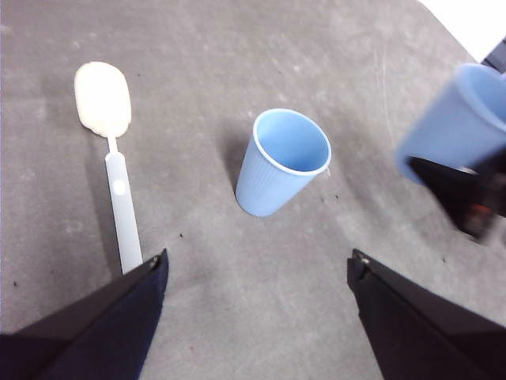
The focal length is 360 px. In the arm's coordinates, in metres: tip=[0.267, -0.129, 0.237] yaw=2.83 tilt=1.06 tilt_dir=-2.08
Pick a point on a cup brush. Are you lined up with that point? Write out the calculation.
Cup brush: pixel (114, 182)
Going straight down, the gripper lands: below the picture
Offset right in the picture ≈ -0.087 m
Offset up in the picture ≈ 0.169 m
Picture right, in the arm's axes = (cos(yaw), sin(yaw)) = (cos(2.83), sin(2.83)) = (-0.952, 0.307)
Picture up, in the arm's axes = (-sin(yaw), cos(yaw)) = (-0.307, -0.952)
Move = offset right · picture right + offset up · picture up = -0.087 · (-0.952, 0.307) + 0.169 · (-0.307, -0.952) = (0.031, -0.188) m
Target = tip + move = (0.267, -0.129) + (0.031, -0.188) = (0.298, -0.317) m
Length of the move = √(0.031² + (-0.188)²) = 0.191 m
Lined up (within 0.02 m)? 0.191 ≥ 0.02, so no
